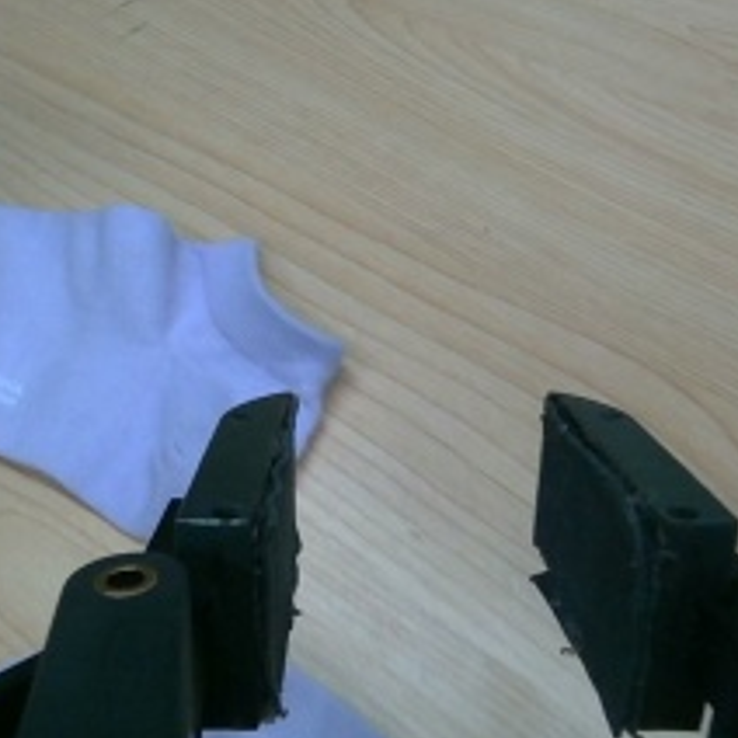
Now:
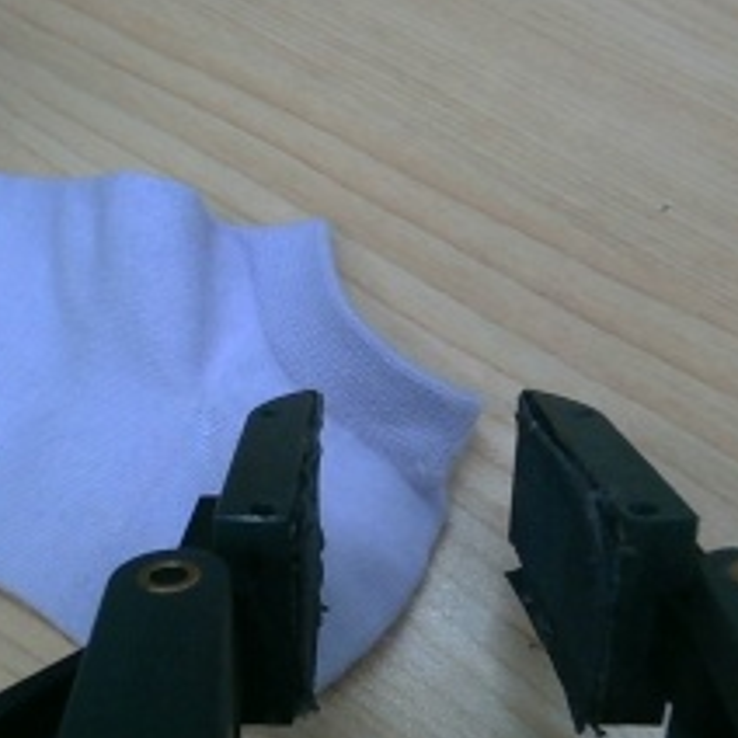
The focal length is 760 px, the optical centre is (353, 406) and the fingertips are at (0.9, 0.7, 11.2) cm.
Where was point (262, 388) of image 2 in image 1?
[206, 343]
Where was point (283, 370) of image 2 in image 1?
[220, 332]
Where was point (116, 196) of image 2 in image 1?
[111, 222]
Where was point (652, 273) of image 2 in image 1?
[473, 271]
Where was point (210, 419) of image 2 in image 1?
[171, 362]
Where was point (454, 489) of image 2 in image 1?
[328, 403]
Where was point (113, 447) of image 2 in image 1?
[106, 380]
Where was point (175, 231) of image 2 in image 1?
[151, 244]
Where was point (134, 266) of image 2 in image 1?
[121, 265]
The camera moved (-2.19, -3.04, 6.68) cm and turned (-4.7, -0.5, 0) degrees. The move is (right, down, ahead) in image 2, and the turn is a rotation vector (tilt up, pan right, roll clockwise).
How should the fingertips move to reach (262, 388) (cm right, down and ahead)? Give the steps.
In image 1: (206, 343)
Lens distortion: small
Without the rotation = (206, 343) rotated by (4.7, 0.5, 0) degrees = (211, 280)
Shift in y = 280 − 388 = -108 px
Pixels from centre = 280 − 406 = -126 px
Depth = (focal length × move down − pixels from centre × move ahead) / shift = (760 × (-3.04) − (-126) × 6.68) / (-108) = (-2310.4 − (-841.68)) / (-108) = -1468.72 / (-108) = 13.6 cm
Right of the camera = (x − centre x) × depth / focal length = (262 − 353) × 13.6 / 760 = -1.6 cm
Down from the camera = (y − centre y) × depth / focal length = (388 − 406) × 13.6 / 760 = -0.3 cm
Offset = (right, down, depth) − fingertips = (-1.6, -0.3, 13.6) − (0.9, 0.7, 11.2) = (-2.5, -1.0, 2.4) cm
Would the fingertips close on that exact spot? no
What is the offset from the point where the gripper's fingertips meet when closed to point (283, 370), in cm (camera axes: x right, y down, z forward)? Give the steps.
In image 1: (220, 332)
Lens distortion: small
Without the rotation = (220, 332) rotated by (4.7, 0.5, 0) degrees = (225, 269)
Shift in y = 269 − 370 = -101 px
Pixels from centre = 269 − 406 = -137 px
Depth = (focal length × move down − pixels from centre × move ahead) / shift = (760 × (-3.04) − (-137) × 6.68) / (-101) = (-2310.4 − (-915.16)) / (-101) = -1395.24 / (-101) = 13.8 cm
Right of the camera = (x − centre x) × depth / focal length = (283 − 353) × 13.8 / 760 = -1.3 cm
Down from the camera = (y − centre y) × depth / focal length = (370 − 406) × 13.8 / 760 = -0.7 cm
Offset = (right, down, depth) − fingertips = (-1.3, -0.7, 13.8) − (0.9, 0.7, 11.2) = (-2.2, -1.4, 2.6) cm
Would the fingertips close on that exact spot? no
